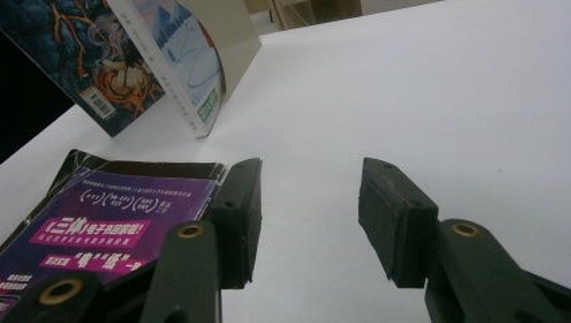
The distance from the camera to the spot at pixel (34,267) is 24 cm.
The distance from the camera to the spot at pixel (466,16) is 29 cm.
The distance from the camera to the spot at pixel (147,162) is 29 cm.
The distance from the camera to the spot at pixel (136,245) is 21 cm.
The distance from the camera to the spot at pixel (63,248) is 24 cm.
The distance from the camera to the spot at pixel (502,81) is 22 cm.
